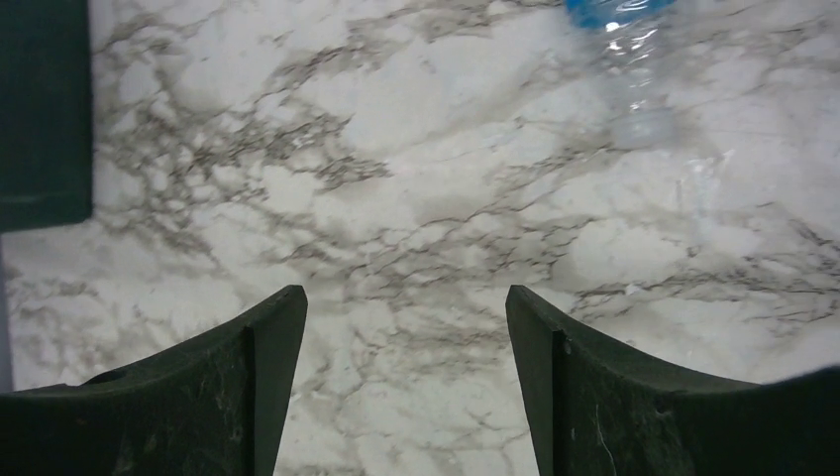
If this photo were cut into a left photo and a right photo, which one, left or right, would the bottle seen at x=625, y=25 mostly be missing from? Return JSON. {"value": "left"}
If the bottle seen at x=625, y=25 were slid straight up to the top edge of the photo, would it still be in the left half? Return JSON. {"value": "no"}
